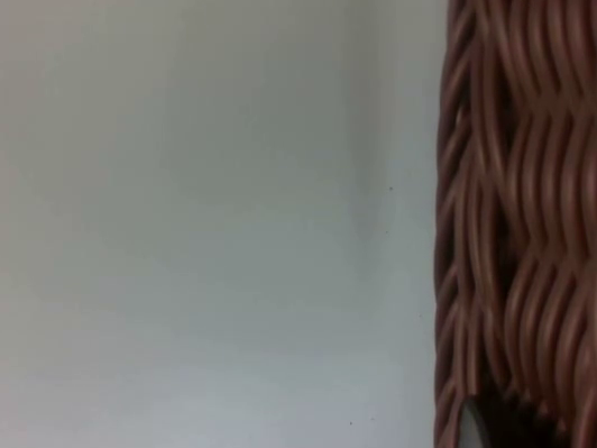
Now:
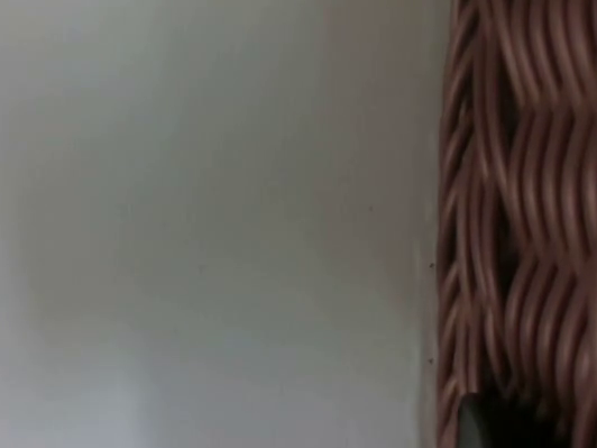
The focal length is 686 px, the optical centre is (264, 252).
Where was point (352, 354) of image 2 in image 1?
[349, 226]
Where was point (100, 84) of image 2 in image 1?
[269, 92]
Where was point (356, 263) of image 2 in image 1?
[355, 185]
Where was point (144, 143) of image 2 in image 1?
[280, 117]
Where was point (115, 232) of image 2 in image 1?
[264, 149]
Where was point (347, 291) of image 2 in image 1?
[350, 197]
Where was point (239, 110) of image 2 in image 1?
[316, 111]
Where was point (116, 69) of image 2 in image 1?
[275, 88]
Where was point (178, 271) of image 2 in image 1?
[285, 171]
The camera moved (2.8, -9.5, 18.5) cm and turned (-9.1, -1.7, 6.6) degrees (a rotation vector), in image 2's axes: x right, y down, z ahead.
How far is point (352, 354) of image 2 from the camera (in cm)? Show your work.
Same point in image 1: (349, 226)
Lens distortion: small
Corrected for the turn = (349, 226) rotated by (9.1, 1.7, -6.6) degrees = (362, 104)
Parallax in y = 104 - 354 = -250 px
Pixels from centre = 104 - 252 = -148 px
Depth = (focal length * move down - pixels from centre * move ahead) / parallax = (686 * (-9.5) - (-148) * 18.5) / (-250) = (-6517 - (-2738)) / (-250) = -3779 / (-250) = 15.1 cm
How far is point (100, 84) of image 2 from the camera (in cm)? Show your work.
Same point in image 1: (269, 92)
Lens distortion: small
Corrected for the turn = (269, 92) rotated by (9.1, 1.7, -6.6) degrees = (264, -29)
Parallax in x = 264 - 100 = 164 px
Pixels from centre = 264 - 264 = 0 px
Depth = (focal length * move right - pixels from centre * move ahead) / parallax = (686 * 2.8 - 0 * 18.5) / 164 = (1920.8 - 0) / 164 = 1920.8 / 164 = 11.7 cm
